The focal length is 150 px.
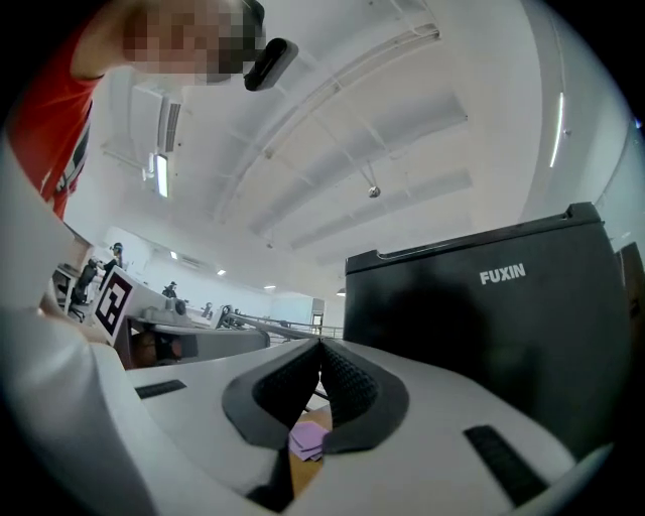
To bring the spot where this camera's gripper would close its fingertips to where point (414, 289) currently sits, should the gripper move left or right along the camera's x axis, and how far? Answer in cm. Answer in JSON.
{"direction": "right", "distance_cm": 10.8}

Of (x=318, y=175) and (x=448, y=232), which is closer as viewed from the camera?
(x=318, y=175)

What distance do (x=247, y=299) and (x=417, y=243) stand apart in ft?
24.514

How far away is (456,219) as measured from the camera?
10.374 feet

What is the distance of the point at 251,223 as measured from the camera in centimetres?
433.6

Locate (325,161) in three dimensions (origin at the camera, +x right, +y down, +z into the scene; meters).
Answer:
(0.041, -1.795, 2.497)

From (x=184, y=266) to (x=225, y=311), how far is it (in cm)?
595.3

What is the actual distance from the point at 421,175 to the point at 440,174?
0.413 meters

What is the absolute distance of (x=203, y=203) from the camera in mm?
3295

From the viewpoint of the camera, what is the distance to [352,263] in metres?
0.224

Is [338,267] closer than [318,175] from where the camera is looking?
No

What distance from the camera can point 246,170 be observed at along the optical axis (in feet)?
7.816

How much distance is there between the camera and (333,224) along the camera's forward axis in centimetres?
427.3

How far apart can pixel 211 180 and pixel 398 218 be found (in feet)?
14.885

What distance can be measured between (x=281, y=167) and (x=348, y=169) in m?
1.266

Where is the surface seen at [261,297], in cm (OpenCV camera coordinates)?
(-302.1, 187.3, 709.8)

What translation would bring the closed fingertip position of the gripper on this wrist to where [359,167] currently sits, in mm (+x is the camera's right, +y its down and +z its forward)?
(518, -1345, 1805)

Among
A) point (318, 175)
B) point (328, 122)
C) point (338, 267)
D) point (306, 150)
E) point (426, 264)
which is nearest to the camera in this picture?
point (426, 264)

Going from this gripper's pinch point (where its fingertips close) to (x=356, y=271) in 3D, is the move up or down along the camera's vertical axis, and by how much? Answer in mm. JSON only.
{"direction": "up", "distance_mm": 36}

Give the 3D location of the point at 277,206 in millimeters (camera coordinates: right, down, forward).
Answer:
(-1139, -1361, 3638)

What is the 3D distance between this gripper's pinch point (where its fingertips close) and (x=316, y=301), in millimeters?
7164

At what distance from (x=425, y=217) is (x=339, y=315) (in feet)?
17.899

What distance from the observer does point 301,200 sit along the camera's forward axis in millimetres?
3311

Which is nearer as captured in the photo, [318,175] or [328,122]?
[328,122]

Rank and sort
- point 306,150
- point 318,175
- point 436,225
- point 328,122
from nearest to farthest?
point 328,122 → point 306,150 → point 318,175 → point 436,225

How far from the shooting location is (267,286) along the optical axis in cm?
636.6

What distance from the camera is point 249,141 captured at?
77.33 inches
